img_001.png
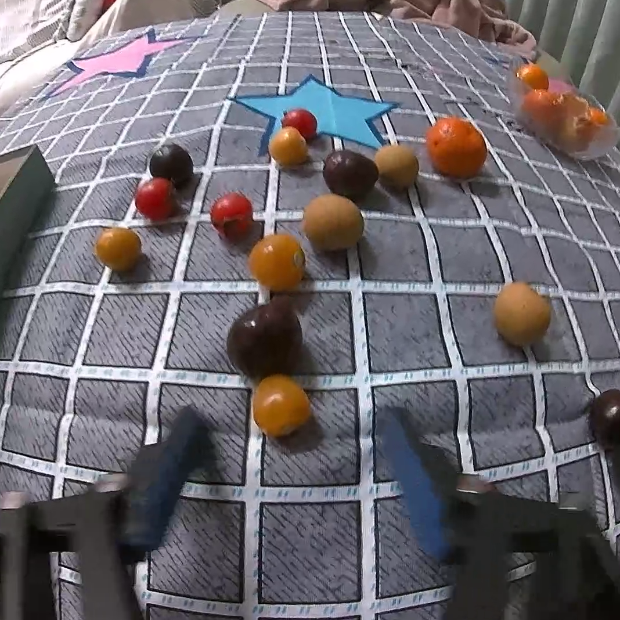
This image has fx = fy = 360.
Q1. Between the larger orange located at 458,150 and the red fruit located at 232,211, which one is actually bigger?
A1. larger orange

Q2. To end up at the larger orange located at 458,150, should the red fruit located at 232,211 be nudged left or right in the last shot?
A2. right

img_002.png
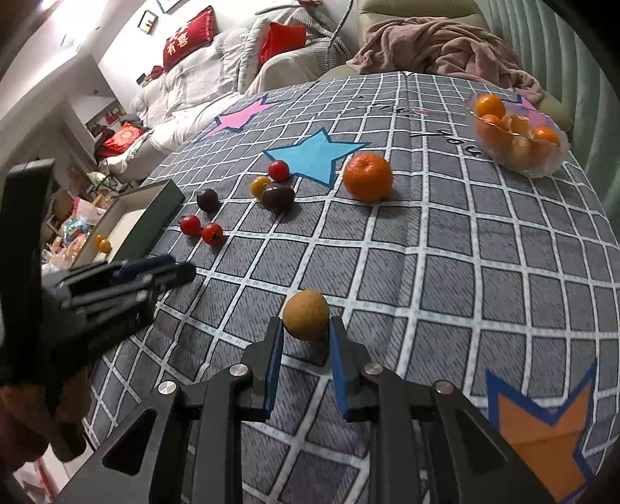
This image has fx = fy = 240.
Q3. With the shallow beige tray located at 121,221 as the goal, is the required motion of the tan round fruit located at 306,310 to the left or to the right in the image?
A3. left

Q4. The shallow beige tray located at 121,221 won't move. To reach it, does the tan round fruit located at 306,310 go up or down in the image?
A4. up

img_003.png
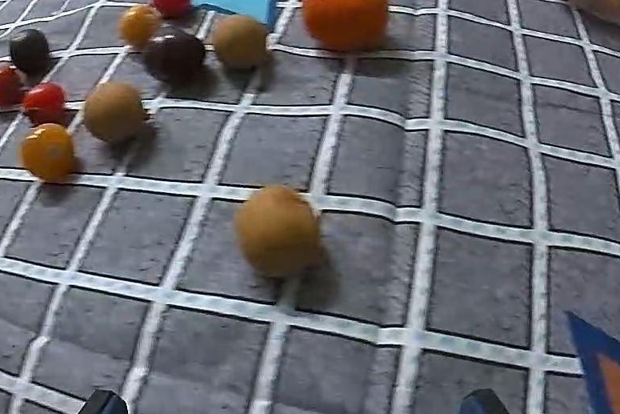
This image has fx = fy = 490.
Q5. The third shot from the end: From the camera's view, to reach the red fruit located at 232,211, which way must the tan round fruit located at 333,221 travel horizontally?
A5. left

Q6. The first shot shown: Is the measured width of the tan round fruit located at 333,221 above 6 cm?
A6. no

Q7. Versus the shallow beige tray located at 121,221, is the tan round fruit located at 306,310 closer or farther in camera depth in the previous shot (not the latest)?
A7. closer

